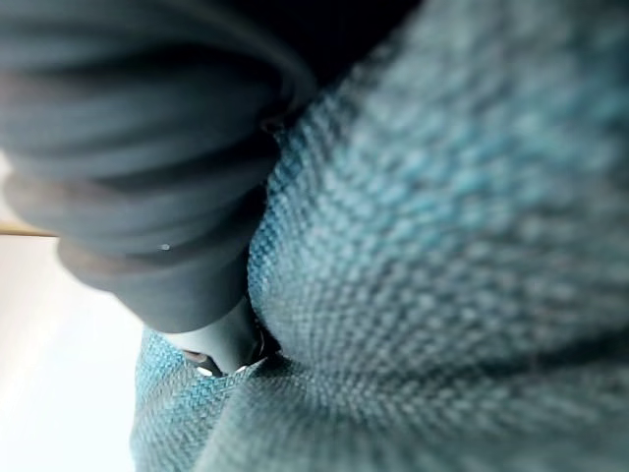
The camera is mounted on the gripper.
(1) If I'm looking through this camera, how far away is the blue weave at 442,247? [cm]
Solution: Roughly 4.5 cm from the viewpoint.
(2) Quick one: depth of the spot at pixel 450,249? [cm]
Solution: Roughly 4.5 cm from the viewpoint.
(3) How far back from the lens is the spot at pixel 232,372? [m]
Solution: I'd estimate 0.083 m.
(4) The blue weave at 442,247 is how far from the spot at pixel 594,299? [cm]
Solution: It comes to 1.8 cm.
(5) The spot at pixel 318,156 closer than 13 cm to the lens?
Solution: yes
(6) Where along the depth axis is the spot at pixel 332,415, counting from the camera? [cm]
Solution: Close to 6.0 cm.
